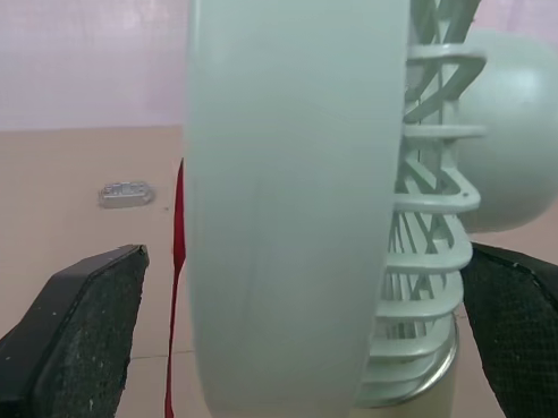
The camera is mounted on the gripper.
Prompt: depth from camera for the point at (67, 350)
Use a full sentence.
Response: The estimated depth of the point at (67, 350) from the camera is 6.2 cm.

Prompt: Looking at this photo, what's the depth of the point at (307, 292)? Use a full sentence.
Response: From the viewpoint of this photo, the point at (307, 292) is 6.1 cm away.

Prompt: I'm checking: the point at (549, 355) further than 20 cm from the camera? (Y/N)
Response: N

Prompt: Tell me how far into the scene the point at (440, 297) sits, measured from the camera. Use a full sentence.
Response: Looking through the camera, the point at (440, 297) is about 7.5 cm away.

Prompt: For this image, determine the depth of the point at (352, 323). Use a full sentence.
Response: The point at (352, 323) is at a depth of 6.3 cm.

